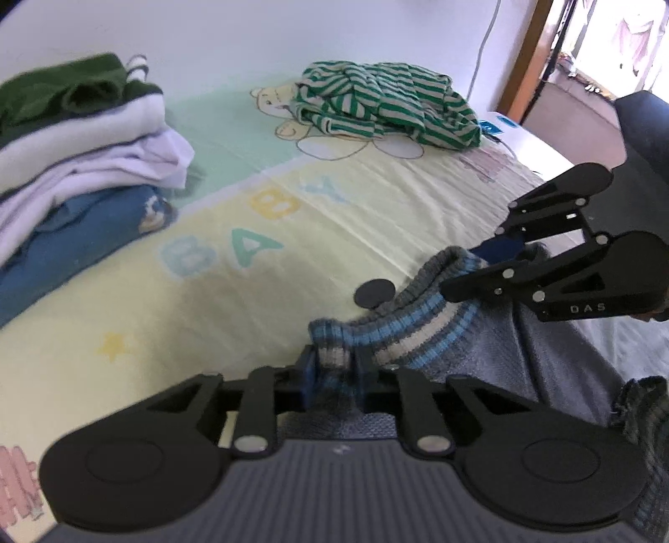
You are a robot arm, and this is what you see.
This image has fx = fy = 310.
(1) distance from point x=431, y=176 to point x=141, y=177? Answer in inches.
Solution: roughly 11.1 in
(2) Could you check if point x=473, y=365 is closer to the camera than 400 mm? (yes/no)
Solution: yes
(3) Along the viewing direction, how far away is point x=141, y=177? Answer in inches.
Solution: I'd say 7.0 in.
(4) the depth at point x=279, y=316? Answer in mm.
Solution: That's 188 mm.
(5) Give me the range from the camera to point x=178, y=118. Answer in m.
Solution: I'd estimate 0.324 m.
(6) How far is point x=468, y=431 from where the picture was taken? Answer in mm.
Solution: Approximately 68 mm.
